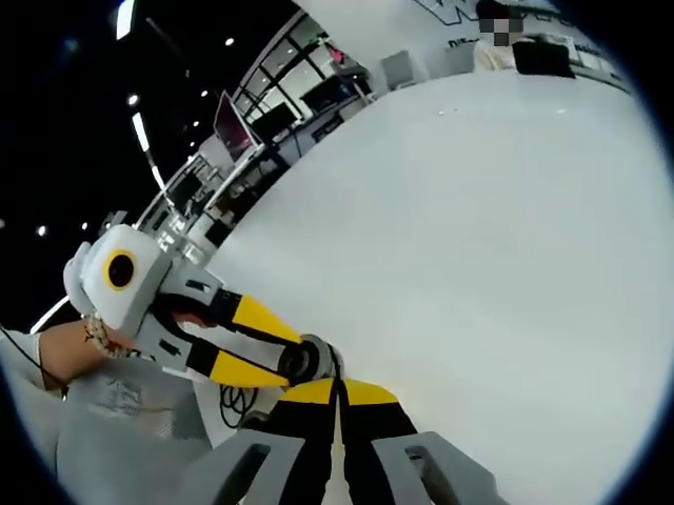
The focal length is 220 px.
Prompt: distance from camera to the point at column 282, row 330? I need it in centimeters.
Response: Somewhere near 13.3 cm.

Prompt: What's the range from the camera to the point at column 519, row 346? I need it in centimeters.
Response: Maybe 7.8 cm.

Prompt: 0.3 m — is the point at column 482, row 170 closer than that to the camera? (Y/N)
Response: Y.

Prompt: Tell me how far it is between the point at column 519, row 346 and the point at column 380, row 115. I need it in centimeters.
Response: That's roughly 63.8 cm.

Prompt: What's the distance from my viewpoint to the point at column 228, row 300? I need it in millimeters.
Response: It's 139 mm away.

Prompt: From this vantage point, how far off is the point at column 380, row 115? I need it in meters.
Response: Maybe 0.510 m.

